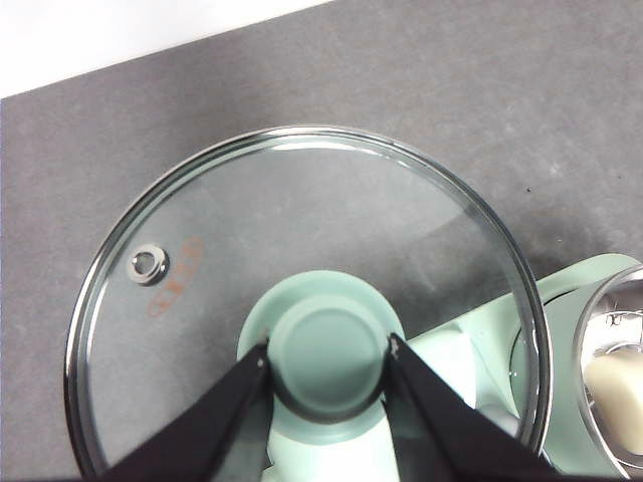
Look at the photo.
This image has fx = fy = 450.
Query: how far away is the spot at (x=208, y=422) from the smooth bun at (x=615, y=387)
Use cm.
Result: 31.3
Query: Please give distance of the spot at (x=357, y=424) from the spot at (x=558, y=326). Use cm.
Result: 25.4
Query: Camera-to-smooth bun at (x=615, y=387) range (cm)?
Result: 30.3
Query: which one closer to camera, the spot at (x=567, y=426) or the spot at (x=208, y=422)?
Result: spot at (x=208, y=422)
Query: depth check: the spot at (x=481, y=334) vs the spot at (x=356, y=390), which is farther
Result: spot at (x=481, y=334)
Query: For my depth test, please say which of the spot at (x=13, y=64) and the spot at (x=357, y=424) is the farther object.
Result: spot at (x=13, y=64)
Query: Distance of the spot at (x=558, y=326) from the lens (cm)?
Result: 31.5
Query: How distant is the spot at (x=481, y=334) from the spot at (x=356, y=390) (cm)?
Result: 28.6
